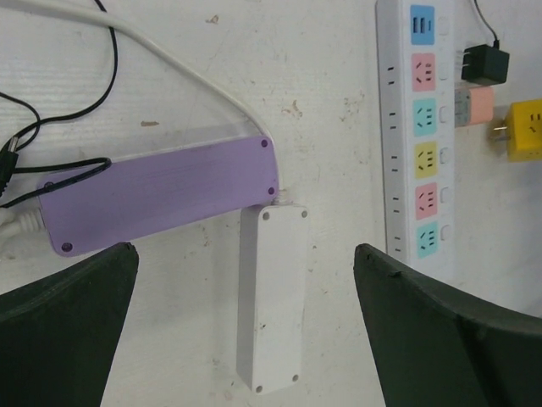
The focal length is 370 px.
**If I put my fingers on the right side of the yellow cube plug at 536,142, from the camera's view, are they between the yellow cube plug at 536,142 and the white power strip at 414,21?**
No.

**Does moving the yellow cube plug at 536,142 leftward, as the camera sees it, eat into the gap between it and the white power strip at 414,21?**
Yes.

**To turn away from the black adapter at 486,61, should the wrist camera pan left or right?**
Left.

